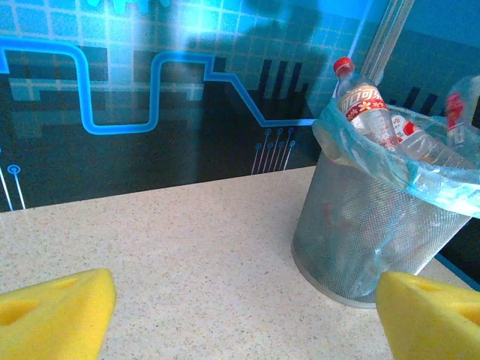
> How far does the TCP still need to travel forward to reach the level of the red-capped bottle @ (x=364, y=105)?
Something like 35 centimetres.
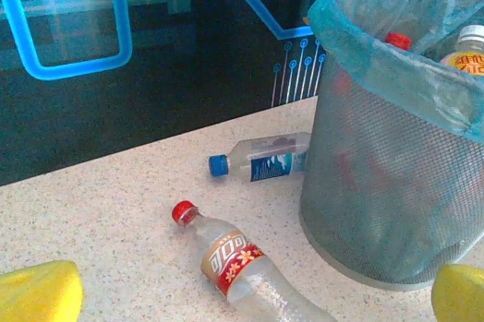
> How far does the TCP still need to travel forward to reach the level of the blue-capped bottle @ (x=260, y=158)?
Something like 38 centimetres.
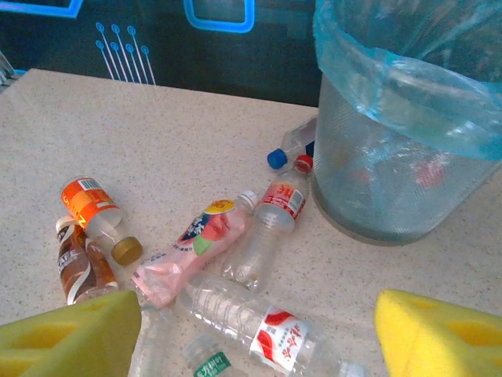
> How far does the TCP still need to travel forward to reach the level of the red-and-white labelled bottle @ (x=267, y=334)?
Something like 16 centimetres.
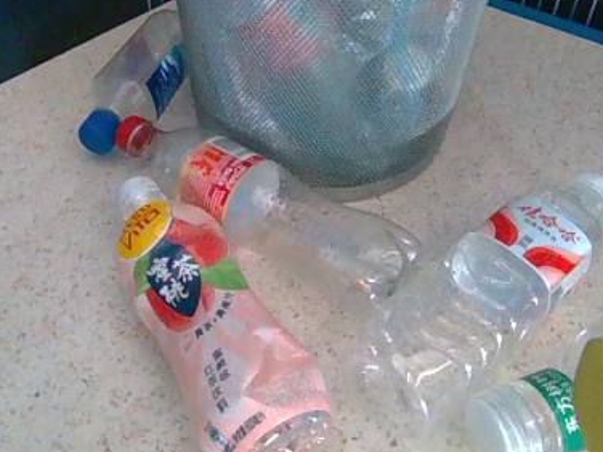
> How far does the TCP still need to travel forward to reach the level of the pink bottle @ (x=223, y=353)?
Something like 16 centimetres.
